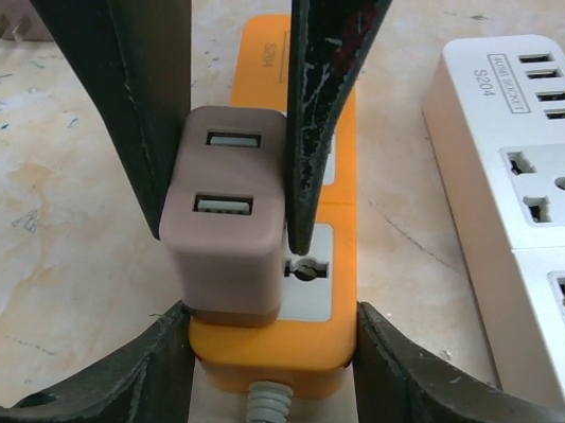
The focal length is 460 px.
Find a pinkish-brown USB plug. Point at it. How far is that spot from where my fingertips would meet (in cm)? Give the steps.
Where the fingertips would meet: pixel (273, 314), depth ≈ 14.9 cm
Pinkish-brown USB plug: pixel (226, 212), depth ≈ 9.7 cm
Ahead = object depth - fingertip depth = 9.7 - 14.9 = -5.2 cm
Right of the fingertips ≈ -1.0 cm
Down from the fingertips ≈ -2.8 cm
Total distance = sqrt(ahead^2 + right^2 + down^2) = sqrt((-5.2)^2 + (-1.0)^2 + (-2.8)^2) = 6.0 cm
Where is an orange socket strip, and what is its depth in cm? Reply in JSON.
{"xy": [271, 355], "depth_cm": 12.5}
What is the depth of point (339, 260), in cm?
13.8
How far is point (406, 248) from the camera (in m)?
0.178
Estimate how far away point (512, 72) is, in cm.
17.8
